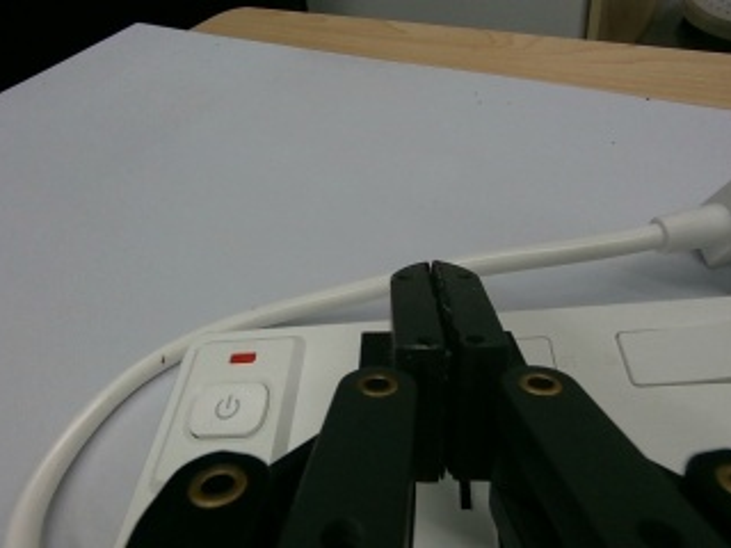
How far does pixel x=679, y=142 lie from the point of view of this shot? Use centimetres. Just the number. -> 18.5
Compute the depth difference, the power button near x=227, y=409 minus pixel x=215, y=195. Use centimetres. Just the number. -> -11.0
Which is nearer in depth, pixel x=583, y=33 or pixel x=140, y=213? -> pixel x=140, y=213
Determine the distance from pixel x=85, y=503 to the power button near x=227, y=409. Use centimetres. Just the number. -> 5.5
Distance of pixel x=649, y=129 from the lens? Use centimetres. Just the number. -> 19.4
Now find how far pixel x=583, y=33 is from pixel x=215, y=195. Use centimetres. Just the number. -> 125.0
